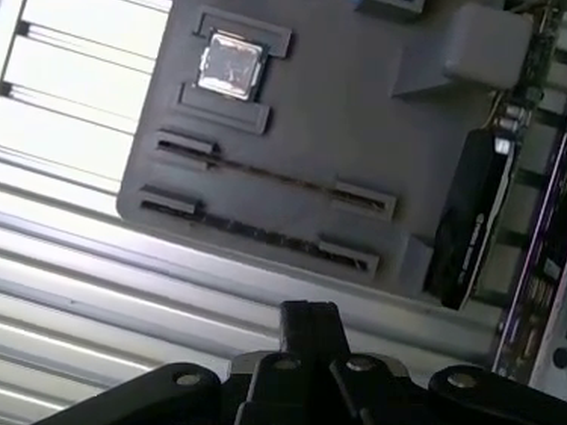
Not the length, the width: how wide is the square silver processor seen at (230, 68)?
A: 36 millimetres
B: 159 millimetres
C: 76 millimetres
A: 36 millimetres
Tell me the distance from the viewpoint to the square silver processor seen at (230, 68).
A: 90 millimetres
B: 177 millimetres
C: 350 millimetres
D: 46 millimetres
C: 350 millimetres
